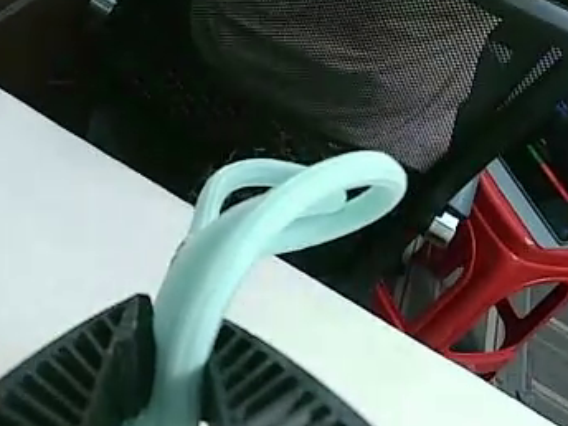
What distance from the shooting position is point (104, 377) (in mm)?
107

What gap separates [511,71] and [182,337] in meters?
0.693

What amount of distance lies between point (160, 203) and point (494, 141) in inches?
15.41

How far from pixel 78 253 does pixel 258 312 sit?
0.139 m

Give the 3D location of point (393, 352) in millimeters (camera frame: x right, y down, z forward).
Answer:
(82, 106, 591)

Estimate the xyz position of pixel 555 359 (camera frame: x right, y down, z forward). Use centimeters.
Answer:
(62.0, 33.6, 185.4)

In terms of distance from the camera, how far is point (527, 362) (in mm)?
1801

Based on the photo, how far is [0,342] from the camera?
0.440 metres

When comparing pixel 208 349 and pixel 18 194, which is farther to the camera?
pixel 18 194

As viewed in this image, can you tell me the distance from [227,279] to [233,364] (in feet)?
0.055

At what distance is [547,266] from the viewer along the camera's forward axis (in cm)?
140.6

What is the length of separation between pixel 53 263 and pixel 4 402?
0.409 metres

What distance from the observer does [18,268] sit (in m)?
0.477

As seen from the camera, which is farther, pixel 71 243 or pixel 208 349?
pixel 71 243

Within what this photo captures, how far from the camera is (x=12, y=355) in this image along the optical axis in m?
0.439

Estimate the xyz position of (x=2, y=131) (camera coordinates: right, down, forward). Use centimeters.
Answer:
(-21.0, -6.1, 53.8)

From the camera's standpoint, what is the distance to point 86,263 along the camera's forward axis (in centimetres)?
50.5

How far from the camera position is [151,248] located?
54.0cm

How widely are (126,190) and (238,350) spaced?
0.456 m

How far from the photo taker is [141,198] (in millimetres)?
563
